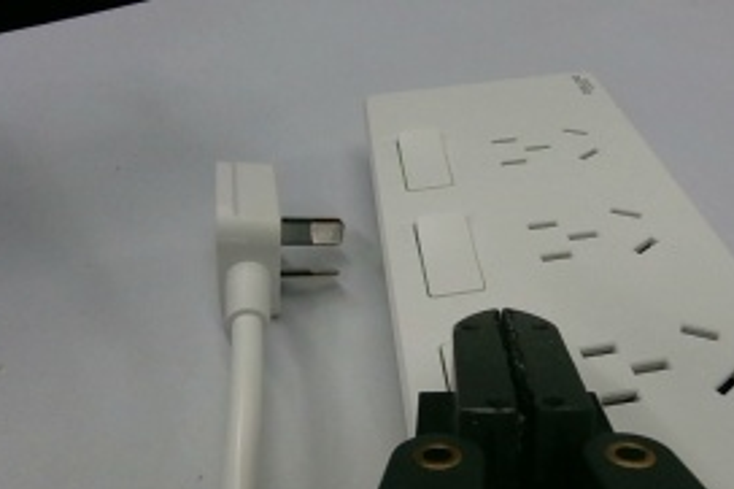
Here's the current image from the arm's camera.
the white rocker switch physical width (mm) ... 13
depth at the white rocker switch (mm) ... 146
